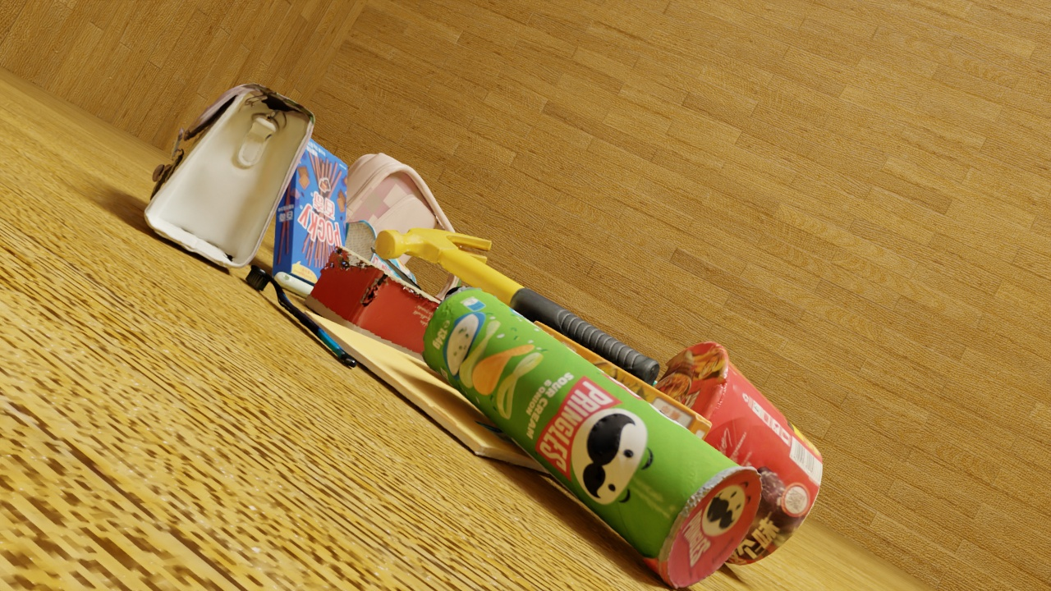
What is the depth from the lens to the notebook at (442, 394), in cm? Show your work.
Edges: (312, 315), (545, 472)
Real span across the line of sight ≈ 20.5 cm
Span in the image = sqrt((545 - 312)^2 + (472 - 315)^2) = 281 px
Focal length ≈ 750 px
Distance = focal length * real span / span in the image = 750 * 20.5 / 281 = 54.7 cm
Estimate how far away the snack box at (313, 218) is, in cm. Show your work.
Edges: (341, 160), (283, 286)
Real span across the line of sight ≈ 14.3 cm
Span in the image = sqrt((341 - 283)^2 + (286 - 160)^2) = 139 px
Distance = focal length * real span / span in the image = 750 * 14.3 / 139 = 77.2 cm
